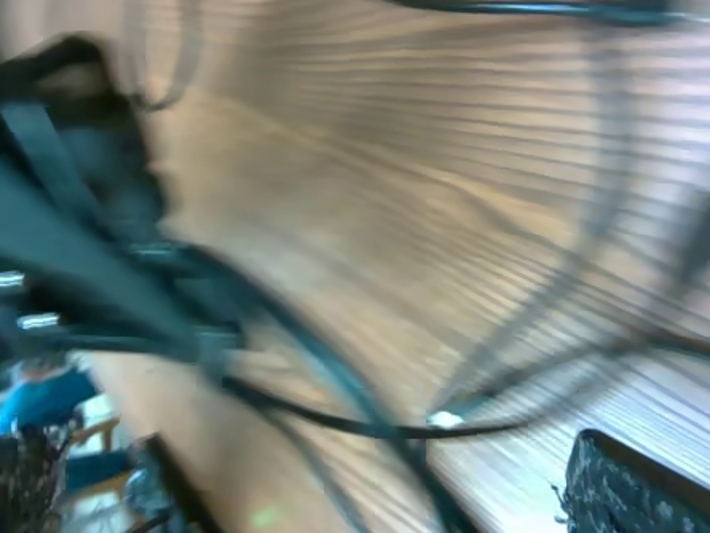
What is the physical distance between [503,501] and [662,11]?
0.218m

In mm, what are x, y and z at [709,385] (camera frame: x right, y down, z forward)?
(125, 42, 191)

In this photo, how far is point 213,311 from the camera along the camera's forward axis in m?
0.132

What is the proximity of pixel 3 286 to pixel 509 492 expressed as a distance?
0.230m

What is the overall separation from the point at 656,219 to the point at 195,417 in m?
0.421

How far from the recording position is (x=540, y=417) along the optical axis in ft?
0.780

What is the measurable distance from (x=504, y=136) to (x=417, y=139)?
0.050m

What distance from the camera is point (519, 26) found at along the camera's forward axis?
0.228 meters

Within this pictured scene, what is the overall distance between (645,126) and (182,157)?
0.372 m

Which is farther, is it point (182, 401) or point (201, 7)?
point (182, 401)

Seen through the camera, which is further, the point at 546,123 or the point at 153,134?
the point at 153,134

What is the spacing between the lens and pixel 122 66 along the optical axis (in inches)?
21.34

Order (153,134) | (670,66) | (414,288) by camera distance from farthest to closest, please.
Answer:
1. (153,134)
2. (414,288)
3. (670,66)

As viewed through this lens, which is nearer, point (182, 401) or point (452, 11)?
point (452, 11)

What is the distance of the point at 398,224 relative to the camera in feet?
0.938

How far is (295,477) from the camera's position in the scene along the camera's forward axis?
1.235 ft

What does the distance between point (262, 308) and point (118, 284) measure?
260 millimetres

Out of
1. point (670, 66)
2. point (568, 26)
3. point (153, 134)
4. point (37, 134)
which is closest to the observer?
point (37, 134)

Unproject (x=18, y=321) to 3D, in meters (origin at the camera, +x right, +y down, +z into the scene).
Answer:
(-0.100, 0.016, 0.147)

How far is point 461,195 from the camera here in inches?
10.06

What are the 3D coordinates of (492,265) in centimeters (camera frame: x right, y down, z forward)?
(6.4, 0.0, 24.8)

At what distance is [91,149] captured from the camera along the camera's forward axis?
13.7 centimetres

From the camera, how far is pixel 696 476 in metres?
0.197
